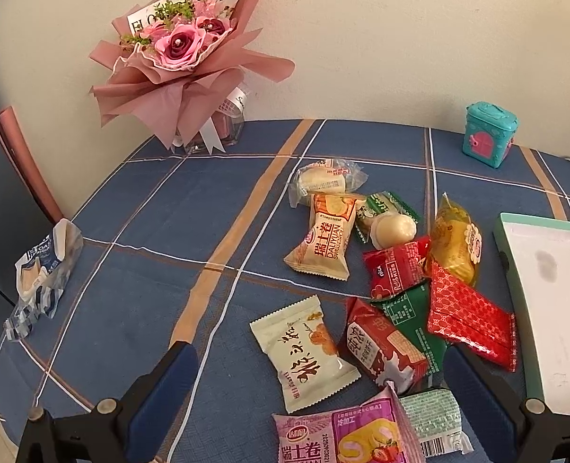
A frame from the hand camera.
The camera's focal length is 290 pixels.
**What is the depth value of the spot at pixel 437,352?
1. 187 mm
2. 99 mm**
1. 187 mm

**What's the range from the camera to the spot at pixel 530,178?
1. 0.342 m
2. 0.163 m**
1. 0.342 m

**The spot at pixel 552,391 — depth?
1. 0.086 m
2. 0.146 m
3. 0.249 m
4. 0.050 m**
2. 0.146 m

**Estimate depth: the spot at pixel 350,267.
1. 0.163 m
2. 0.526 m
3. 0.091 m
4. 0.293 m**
4. 0.293 m

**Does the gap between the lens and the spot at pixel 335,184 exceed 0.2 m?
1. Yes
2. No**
1. Yes

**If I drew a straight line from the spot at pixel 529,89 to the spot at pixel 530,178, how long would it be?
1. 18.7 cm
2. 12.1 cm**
1. 18.7 cm

